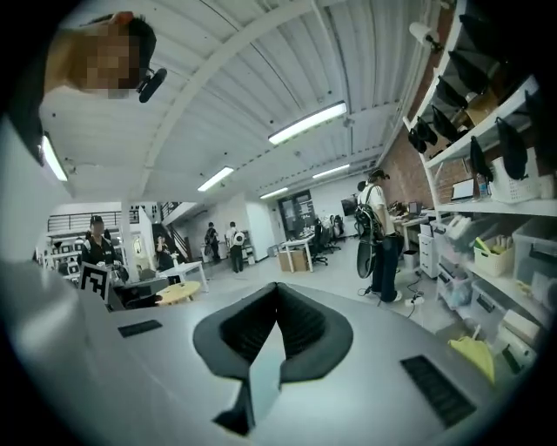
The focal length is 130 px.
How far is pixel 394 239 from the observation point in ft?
4.055

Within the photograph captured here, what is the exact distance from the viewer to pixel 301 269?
120.57 inches

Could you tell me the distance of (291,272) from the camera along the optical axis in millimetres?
3164

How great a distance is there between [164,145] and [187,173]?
1154 mm

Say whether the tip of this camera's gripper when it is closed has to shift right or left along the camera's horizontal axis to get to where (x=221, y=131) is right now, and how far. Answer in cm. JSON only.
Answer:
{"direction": "left", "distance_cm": 92.7}

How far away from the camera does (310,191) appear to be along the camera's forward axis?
212.07 inches

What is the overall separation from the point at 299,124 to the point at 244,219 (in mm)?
3983

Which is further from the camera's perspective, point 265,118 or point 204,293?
point 204,293

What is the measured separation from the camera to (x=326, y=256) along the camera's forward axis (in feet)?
12.172

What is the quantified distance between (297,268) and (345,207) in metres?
3.351

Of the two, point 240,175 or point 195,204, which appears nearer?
point 240,175

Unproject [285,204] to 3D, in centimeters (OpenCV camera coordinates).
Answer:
(36.9, -72.2, 564.4)

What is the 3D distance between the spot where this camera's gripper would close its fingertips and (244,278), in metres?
3.776

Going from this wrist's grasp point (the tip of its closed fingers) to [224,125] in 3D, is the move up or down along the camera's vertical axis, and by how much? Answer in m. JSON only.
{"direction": "up", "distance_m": 1.581}

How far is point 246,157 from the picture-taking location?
2839 millimetres

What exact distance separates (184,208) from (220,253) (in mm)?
2631

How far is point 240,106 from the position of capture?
147.9cm

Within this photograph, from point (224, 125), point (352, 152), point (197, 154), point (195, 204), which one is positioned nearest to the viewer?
point (224, 125)

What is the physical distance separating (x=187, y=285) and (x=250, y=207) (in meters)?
4.112

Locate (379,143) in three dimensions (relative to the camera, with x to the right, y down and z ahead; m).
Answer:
(2.929, -2.238, 2.904)

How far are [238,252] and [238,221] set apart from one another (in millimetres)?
1429

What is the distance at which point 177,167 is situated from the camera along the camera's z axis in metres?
2.408

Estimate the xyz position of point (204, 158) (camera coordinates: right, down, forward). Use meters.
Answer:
(-1.537, -1.336, 2.437)

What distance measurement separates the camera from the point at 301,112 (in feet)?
5.875

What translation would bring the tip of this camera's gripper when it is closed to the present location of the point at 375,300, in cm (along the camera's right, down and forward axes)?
(126.6, 97.4, 119.4)

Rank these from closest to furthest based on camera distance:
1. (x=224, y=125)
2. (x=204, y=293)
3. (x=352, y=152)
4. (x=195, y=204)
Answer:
(x=224, y=125)
(x=204, y=293)
(x=352, y=152)
(x=195, y=204)

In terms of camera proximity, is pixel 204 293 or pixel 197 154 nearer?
pixel 197 154
